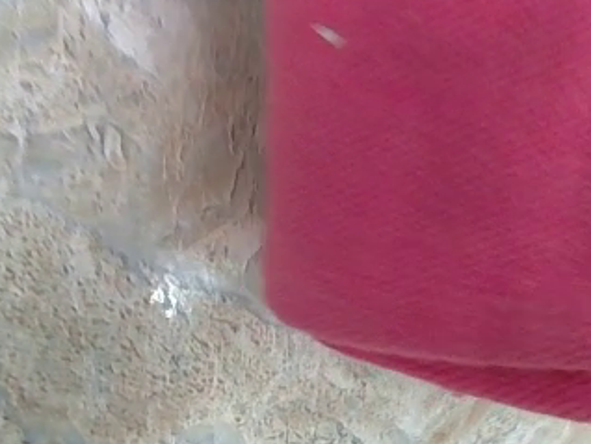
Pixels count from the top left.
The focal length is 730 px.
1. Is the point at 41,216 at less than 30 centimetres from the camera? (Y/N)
Y
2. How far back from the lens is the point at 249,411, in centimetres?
Approx. 15.1 centimetres
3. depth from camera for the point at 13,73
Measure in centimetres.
Approx. 12.4 centimetres
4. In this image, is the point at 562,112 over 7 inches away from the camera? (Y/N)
N
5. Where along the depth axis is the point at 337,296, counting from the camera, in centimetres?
Approx. 12.9 centimetres
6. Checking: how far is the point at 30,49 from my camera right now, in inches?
Approx. 4.9 inches
